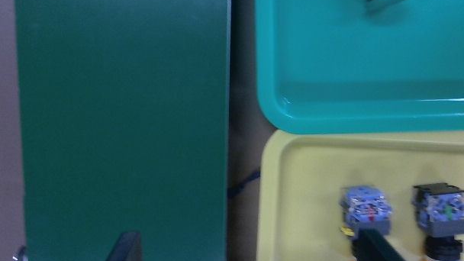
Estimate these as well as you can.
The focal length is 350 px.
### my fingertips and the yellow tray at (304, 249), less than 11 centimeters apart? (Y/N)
N.

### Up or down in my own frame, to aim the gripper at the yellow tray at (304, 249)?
Down.

